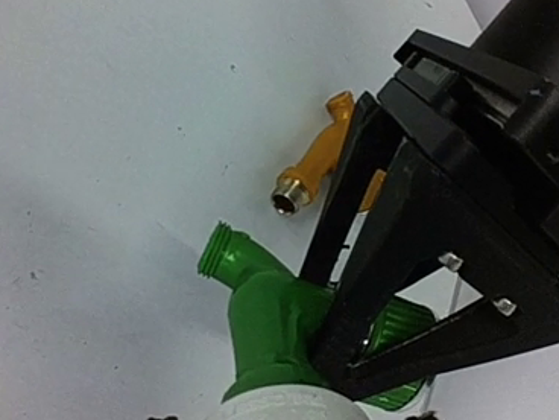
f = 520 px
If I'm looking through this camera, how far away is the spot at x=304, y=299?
15.2cm.
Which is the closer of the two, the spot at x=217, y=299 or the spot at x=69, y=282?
The spot at x=69, y=282.
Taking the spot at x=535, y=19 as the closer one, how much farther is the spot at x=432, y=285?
39.7cm.
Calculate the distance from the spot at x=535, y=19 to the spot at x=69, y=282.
22.5cm.
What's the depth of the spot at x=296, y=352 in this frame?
13.5cm.
